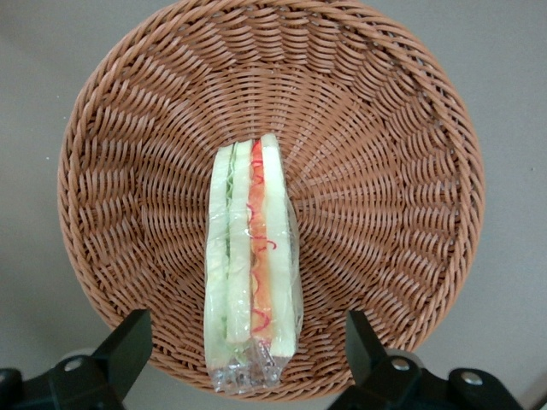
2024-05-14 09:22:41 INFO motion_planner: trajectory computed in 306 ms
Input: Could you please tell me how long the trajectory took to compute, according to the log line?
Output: 306 ms
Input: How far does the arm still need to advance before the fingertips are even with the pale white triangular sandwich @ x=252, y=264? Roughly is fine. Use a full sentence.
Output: For the fingertips to be even with the pale white triangular sandwich @ x=252, y=264, the arm must advance 1 inch.
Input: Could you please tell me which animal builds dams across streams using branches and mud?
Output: The beaver
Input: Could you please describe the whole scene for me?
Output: A round, woven, reddish-brown basket sits on a plain grey surface, seen from above. Inside it is what looks like a sandwich in clear plastic wrapping, with pale white layers and a red-orange filling. Two black gripper fingers are visible at the bottom corners of the view.
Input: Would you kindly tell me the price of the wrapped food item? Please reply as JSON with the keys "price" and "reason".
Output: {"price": null, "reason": "The price can't be told from the photo."}
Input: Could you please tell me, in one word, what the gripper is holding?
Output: Nothing
